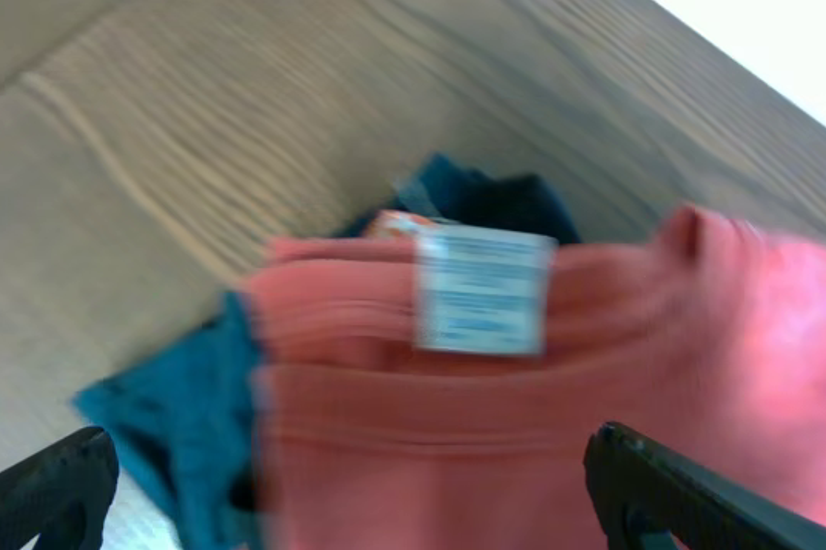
The white neck tag: left or right of the hand?
(A) right
(B) left
-> A
What's the approach distance from the fingertips to the white neck tag?
(A) 23 cm
(B) 3 cm
(C) 6 cm
(D) 11 cm
-> C
